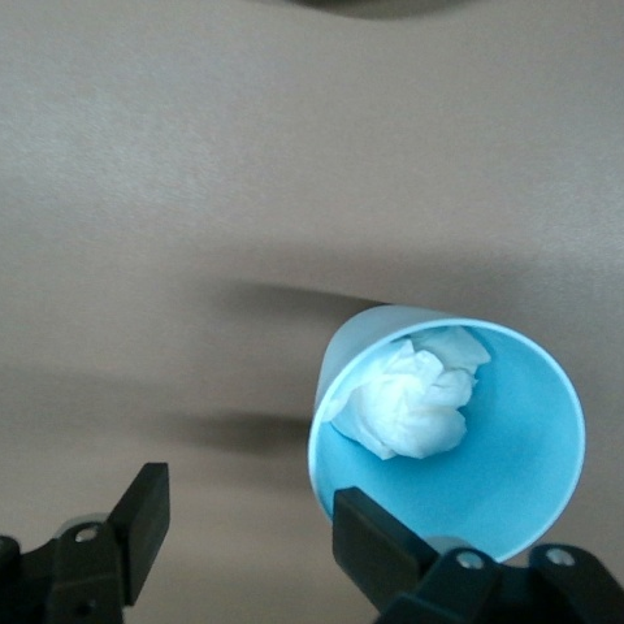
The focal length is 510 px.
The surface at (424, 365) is 4 centimeters above the table.
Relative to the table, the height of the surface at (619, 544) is 0 centimeters.
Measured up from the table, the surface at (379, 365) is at 4 centimeters.
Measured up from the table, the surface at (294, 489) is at 0 centimeters.
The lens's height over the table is 21 centimeters.
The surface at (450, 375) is 3 centimeters above the table.
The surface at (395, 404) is 4 centimeters above the table.
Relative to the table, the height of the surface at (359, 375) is 4 centimeters.
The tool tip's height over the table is 6 centimeters.
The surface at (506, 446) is 5 centimeters above the table.
